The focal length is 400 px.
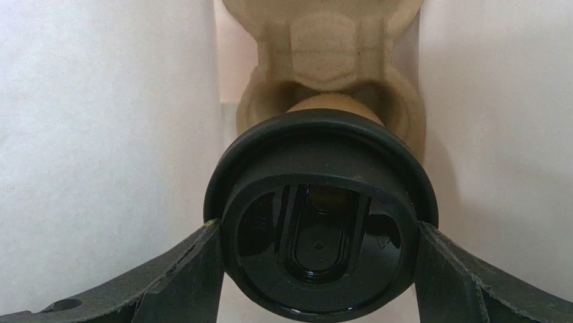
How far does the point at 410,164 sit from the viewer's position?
0.132 m

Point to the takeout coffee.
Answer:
[321,225]

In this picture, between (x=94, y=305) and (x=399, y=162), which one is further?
(x=399, y=162)

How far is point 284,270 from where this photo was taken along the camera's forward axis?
138 mm

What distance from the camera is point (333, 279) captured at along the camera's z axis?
137 mm

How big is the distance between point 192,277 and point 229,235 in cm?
2.8

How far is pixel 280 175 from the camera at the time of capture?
12.2cm

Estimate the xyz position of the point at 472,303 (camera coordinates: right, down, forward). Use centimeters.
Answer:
(4.2, 3.2, 8.4)

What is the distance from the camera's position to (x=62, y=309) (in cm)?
7.3

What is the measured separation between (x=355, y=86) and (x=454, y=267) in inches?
5.38

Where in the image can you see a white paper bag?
(65, 124)

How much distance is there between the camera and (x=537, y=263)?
231mm

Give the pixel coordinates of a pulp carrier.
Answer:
(324, 41)

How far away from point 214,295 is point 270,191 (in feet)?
0.125

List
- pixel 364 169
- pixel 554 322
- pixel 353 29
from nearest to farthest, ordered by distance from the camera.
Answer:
pixel 554 322 < pixel 364 169 < pixel 353 29

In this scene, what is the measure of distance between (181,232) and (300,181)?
0.181 m

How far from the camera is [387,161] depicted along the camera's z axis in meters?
0.133

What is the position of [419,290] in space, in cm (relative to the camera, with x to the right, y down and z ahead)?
(4.6, 4.5, 13.2)

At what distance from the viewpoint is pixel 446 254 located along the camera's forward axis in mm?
105

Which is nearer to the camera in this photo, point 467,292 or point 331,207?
point 467,292
